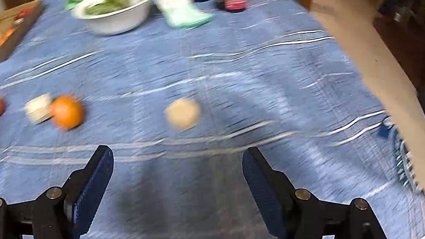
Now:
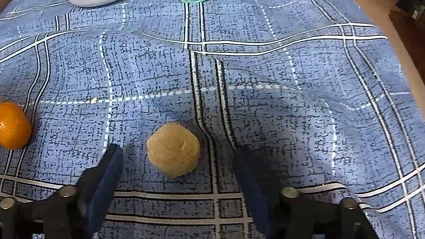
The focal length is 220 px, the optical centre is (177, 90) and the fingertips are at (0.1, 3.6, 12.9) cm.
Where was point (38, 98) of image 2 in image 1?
[83, 96]
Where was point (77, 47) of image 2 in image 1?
[107, 62]
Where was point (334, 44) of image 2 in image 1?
[288, 47]
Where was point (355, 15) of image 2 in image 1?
[307, 25]
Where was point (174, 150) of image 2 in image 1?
[185, 112]
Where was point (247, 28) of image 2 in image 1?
[226, 44]
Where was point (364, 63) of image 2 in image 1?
[311, 57]
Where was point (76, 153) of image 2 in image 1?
[117, 125]
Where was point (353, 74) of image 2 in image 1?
[302, 65]
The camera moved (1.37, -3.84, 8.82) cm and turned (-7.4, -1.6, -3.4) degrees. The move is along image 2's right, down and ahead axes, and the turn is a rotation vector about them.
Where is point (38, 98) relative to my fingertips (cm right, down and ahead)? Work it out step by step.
Same point in image 1: (83, 96)
Lens distortion: too large to triangulate
Depth by eye ~ 16.7 cm
Right of the camera ~ -12.3 cm
Down from the camera ~ 0.7 cm
Offset = (right, down, depth) - fingertips = (-12.3, 0.7, 16.7) - (0.1, 3.6, 12.9) = (-12.4, -2.9, 3.8) cm
Would the fingertips close on that exact spot? no
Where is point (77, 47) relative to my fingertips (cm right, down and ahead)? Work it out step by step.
Same point in image 1: (107, 62)
Lens distortion: too large to triangulate
Depth by eye ~ 17.1 cm
Right of the camera ~ -8.5 cm
Down from the camera ~ -3.7 cm
Offset = (right, down, depth) - fingertips = (-8.5, -3.7, 17.1) - (0.1, 3.6, 12.9) = (-8.6, -7.3, 4.2) cm
Would the fingertips close on that exact spot? no
